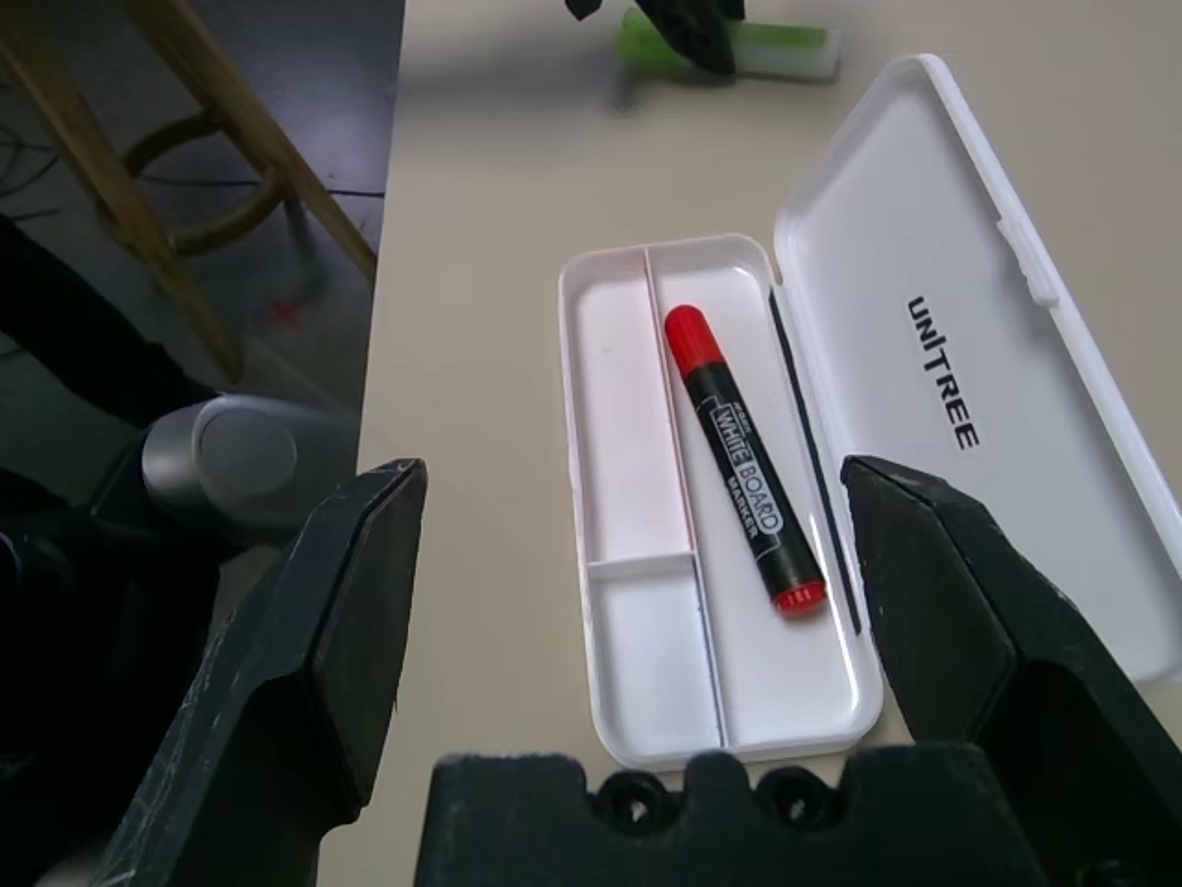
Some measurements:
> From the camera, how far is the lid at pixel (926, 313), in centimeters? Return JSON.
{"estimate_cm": 22.4}
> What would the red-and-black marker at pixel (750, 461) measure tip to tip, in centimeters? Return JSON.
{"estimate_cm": 12.5}
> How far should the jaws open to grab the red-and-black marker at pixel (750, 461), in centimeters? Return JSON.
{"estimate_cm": 1.6}
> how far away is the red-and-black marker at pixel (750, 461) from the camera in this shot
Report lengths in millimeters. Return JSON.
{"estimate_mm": 248}
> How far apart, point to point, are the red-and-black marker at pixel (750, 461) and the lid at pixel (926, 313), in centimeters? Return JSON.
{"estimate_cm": 7.2}
